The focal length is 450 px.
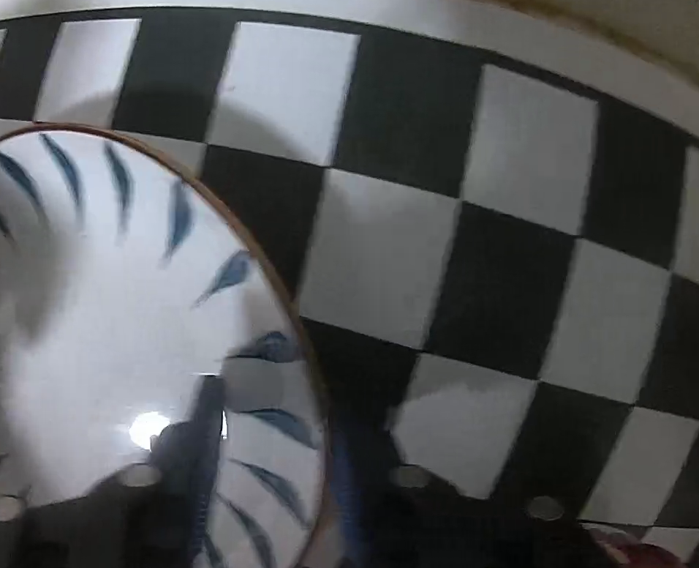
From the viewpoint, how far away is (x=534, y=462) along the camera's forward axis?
0.495 feet

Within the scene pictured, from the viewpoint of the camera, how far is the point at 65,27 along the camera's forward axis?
14.8cm

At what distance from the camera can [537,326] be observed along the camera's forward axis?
5.74 inches

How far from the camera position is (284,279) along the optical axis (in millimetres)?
151

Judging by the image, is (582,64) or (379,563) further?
(582,64)

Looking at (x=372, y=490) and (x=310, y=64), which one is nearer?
(x=372, y=490)

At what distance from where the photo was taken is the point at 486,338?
0.15m

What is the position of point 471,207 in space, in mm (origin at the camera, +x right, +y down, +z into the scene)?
(40, -24, 143)

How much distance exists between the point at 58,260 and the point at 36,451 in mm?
95

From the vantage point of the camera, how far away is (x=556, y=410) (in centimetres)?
14.8

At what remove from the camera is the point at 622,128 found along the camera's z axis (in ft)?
0.44

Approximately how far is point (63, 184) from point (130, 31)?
69 mm

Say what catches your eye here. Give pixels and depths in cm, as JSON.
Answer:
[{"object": "mat", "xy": [494, 255], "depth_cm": 14.4}]

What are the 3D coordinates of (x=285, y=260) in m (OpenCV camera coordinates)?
(-0.021, -0.008, 0.150)

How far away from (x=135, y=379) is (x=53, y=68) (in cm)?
14.1

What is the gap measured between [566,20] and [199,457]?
179 mm

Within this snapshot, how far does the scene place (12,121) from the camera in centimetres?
15.4

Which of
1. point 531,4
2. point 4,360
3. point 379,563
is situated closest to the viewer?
point 379,563
